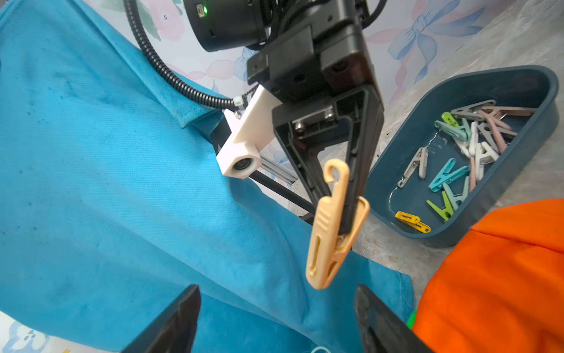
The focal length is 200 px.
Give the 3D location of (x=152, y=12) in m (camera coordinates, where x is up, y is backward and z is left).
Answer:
(0.401, -0.504, 0.322)

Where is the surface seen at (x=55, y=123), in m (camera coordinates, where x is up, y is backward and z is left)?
(0.053, -0.196, 0.222)

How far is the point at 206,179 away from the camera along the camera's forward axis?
0.209 m

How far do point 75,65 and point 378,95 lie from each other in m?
0.265

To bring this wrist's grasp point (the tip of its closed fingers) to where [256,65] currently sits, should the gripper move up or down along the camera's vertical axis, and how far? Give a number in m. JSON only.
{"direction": "up", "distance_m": 0.116}

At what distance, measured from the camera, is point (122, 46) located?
7.08 inches

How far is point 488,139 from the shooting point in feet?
0.945

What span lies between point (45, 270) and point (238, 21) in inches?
14.93

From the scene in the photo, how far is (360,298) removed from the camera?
87 mm

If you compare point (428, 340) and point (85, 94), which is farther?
point (85, 94)

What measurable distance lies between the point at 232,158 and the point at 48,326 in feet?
1.194

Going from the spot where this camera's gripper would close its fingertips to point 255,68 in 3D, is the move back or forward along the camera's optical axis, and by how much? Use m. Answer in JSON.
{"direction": "forward", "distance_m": 0.026}

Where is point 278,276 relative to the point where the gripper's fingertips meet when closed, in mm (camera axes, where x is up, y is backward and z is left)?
(-51, -128, 0)

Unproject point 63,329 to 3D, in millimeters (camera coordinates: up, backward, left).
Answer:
(-197, -276, 302)

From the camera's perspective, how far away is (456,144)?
0.325m

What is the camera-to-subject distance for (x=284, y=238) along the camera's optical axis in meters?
0.238

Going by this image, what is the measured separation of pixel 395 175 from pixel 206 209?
356mm

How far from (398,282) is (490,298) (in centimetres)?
16.4

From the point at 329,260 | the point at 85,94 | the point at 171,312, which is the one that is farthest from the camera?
the point at 85,94

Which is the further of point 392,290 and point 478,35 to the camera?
point 478,35

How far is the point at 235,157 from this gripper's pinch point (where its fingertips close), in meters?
0.108

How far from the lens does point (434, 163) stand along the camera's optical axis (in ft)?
1.153

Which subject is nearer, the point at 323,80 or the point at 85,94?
the point at 323,80

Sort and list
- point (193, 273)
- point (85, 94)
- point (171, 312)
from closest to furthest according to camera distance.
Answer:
point (171, 312) → point (85, 94) → point (193, 273)

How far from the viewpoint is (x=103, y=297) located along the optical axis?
0.290 m

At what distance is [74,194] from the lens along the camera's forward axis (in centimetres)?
21.9

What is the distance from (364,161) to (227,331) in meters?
0.361
